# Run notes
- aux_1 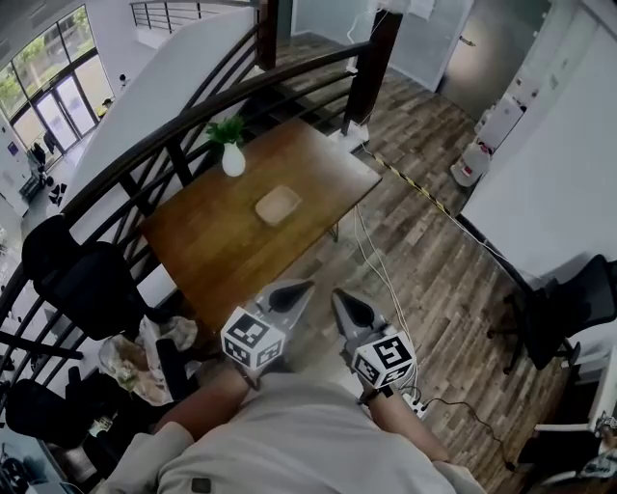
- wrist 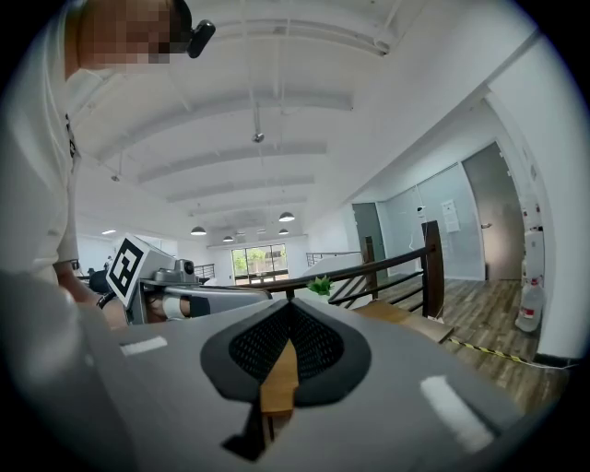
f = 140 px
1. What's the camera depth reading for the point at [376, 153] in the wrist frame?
6.2 feet
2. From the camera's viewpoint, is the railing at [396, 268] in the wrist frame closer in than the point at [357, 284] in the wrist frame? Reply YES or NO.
NO
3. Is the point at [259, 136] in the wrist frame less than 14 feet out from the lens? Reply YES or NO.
YES
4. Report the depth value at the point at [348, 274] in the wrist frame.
3.5 feet
